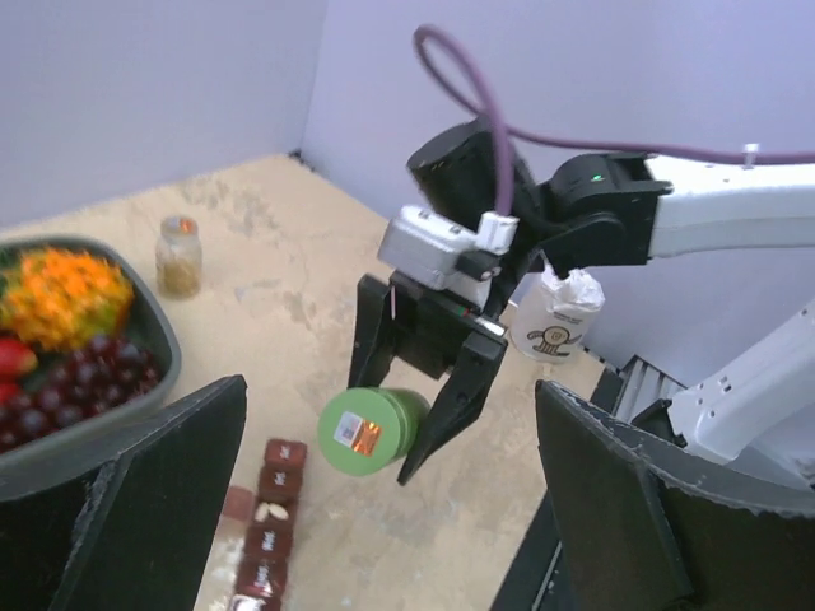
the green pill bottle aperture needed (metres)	0.061
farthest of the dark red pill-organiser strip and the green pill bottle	dark red pill-organiser strip
